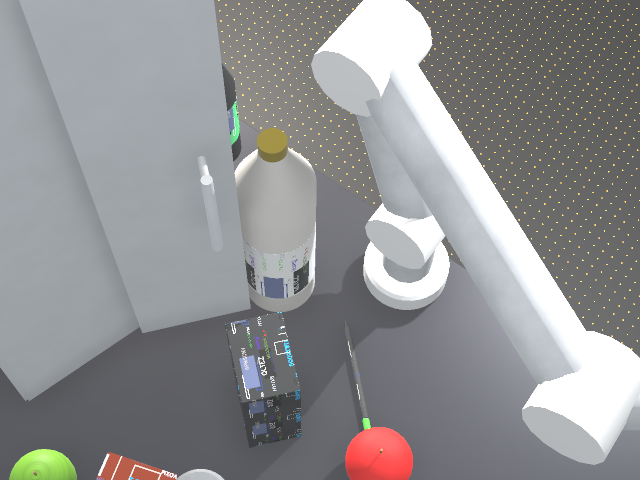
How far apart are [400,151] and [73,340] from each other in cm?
45.8

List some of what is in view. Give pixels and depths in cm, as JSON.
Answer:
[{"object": "bottle", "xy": [277, 223], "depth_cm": 103.4}]

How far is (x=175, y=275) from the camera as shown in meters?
1.104

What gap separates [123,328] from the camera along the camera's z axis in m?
1.194

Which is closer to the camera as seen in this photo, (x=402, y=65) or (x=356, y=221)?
(x=402, y=65)

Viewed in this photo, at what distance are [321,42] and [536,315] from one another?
4.978ft

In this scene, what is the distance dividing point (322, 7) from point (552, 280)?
5.137 feet

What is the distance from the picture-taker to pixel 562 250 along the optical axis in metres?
2.038

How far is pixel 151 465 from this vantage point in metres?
1.140

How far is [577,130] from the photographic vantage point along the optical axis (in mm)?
2178

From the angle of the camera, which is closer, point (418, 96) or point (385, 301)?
point (418, 96)

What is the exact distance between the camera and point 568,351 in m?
0.861

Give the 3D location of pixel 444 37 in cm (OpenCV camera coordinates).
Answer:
(28.5, -46.4, 229.5)

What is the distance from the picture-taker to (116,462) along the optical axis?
1140 millimetres

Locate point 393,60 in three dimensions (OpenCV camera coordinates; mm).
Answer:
(67, -163, 911)

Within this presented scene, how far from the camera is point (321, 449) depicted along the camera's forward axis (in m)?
1.151

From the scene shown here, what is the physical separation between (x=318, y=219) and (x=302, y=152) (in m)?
0.865

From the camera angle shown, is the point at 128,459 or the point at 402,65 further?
the point at 128,459
